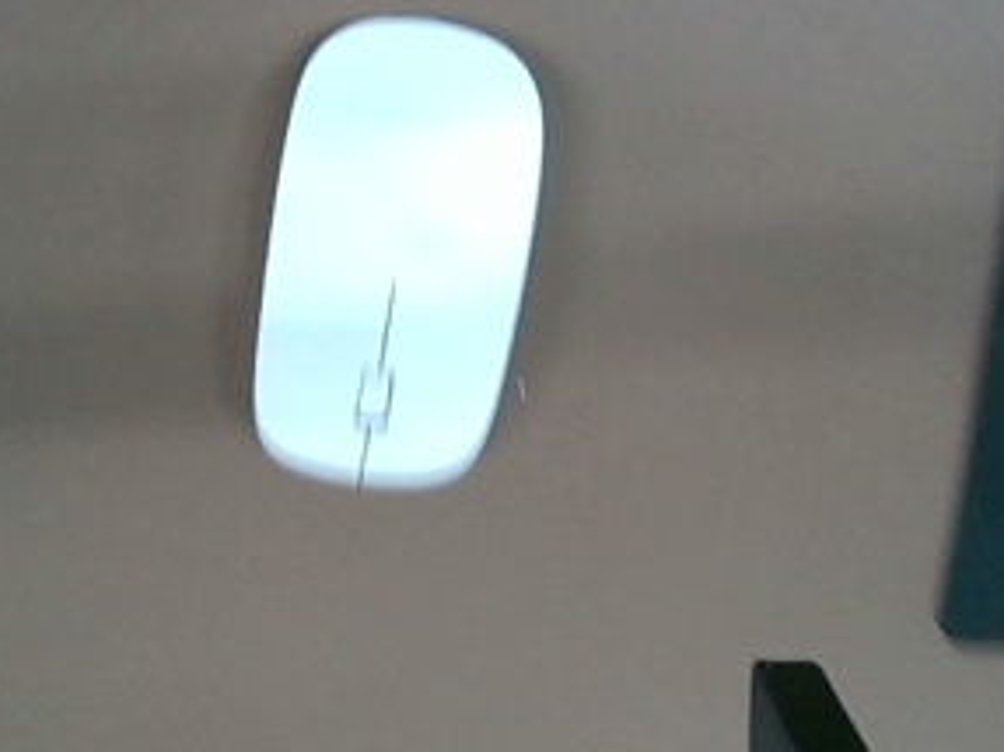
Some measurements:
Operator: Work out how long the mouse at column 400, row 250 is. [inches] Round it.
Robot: ~5 in
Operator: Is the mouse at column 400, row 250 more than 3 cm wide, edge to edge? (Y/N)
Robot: Y
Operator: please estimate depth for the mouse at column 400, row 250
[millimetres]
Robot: ~316 mm
